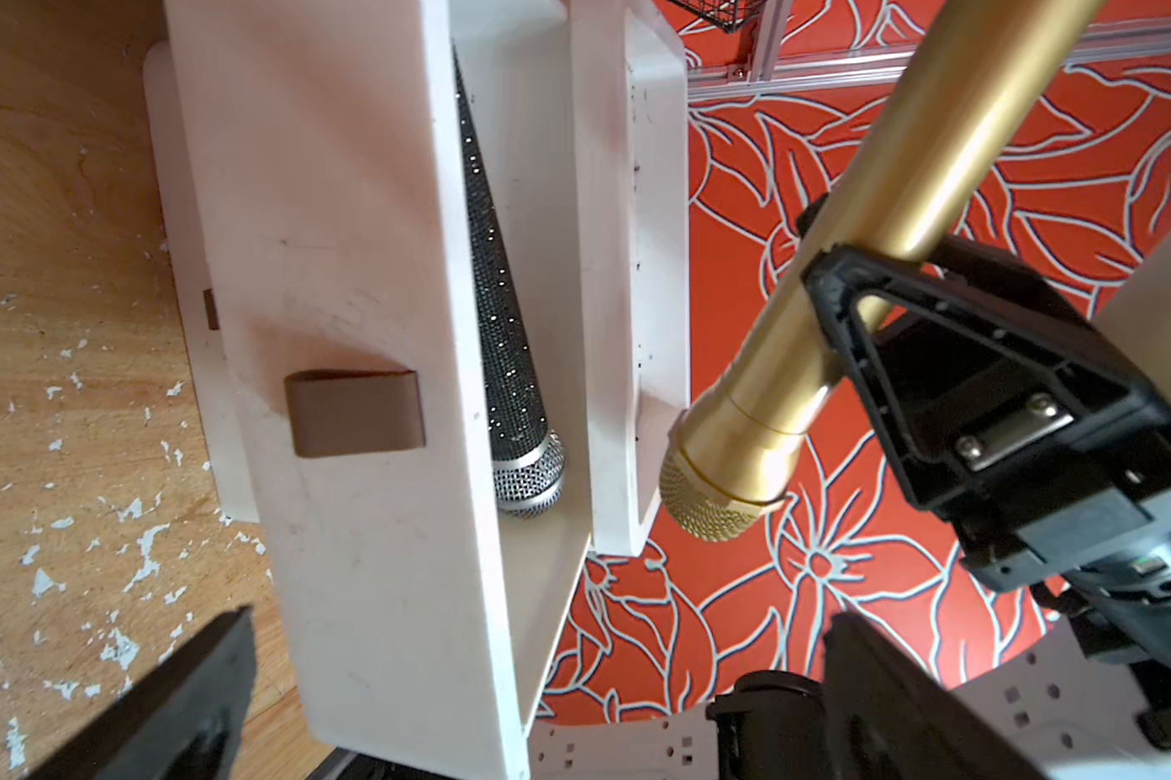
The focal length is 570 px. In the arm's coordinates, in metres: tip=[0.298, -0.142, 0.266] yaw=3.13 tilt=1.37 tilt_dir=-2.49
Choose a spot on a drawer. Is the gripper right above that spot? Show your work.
Drawer: at (343, 179)
Going straight down, the gripper lands: left of the image
Offset right in the image ≈ 0.018 m
Offset up in the image ≈ 0.090 m
Image right, in the arm's axes = (cos(yaw), sin(yaw)) = (cos(3.13), sin(3.13)) = (-1.000, 0.012)
Image up, in the arm's axes = (-sin(yaw), cos(yaw)) = (-0.012, -1.000)
Move = offset right × image right + offset up × image up = 0.018 × (-1.000, 0.012) + 0.090 × (-0.012, -1.000) = (-0.019, -0.090) m
New position = tip + move = (0.298, -0.142) + (-0.019, -0.090) = (0.279, -0.232) m
Length of the move = √((-0.019)² + (-0.090)²) = 0.092 m
Lined up (within 0.02 m)? 0.092 ≥ 0.02, so no
